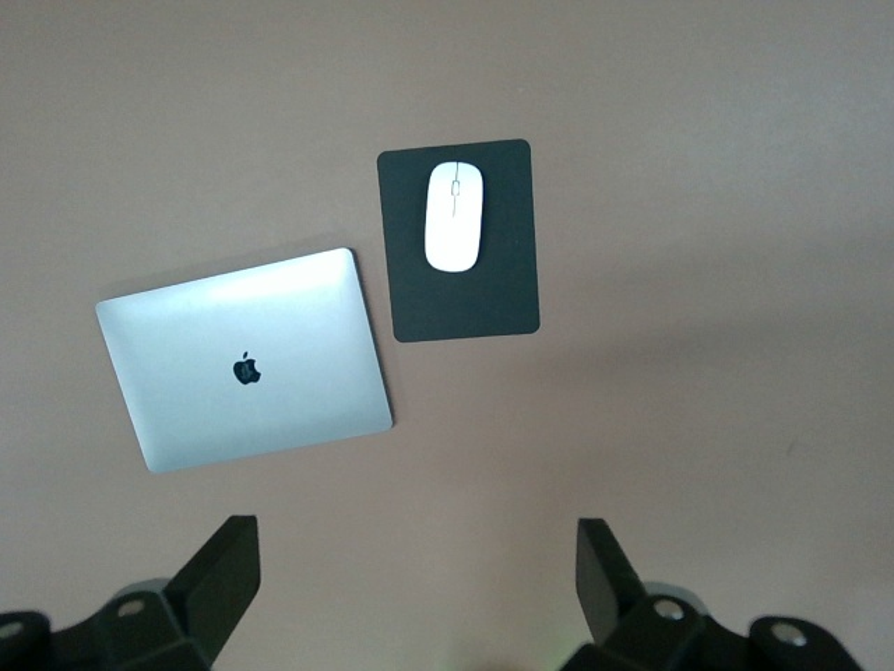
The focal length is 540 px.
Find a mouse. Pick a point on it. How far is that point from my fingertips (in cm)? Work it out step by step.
Where the fingertips would meet: pixel (417, 546), depth ≈ 16.4 cm
Mouse: pixel (454, 201), depth ≈ 56.4 cm
Ahead = object depth − fingertip depth = 56.4 − 16.4 = 40.0 cm
Right of the fingertips ≈ 1.4 cm
Down from the fingertips ≈ -20.7 cm
Distance = √(ahead² + right² + down²) = √(40.0² + 1.4² + (-20.7)²) = 45.1 cm
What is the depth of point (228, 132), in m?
0.581
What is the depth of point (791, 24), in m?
0.546
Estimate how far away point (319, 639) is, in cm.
68.8
